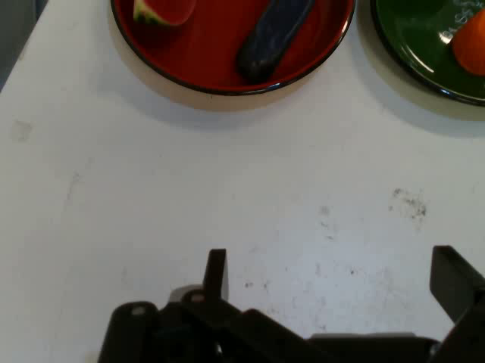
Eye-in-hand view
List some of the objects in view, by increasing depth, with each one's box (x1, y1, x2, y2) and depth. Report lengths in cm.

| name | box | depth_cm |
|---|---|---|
| dark purple eggplant | [236, 0, 315, 84] | 43.4 |
| red plate | [111, 0, 355, 95] | 47.6 |
| green plate | [371, 0, 485, 106] | 48.6 |

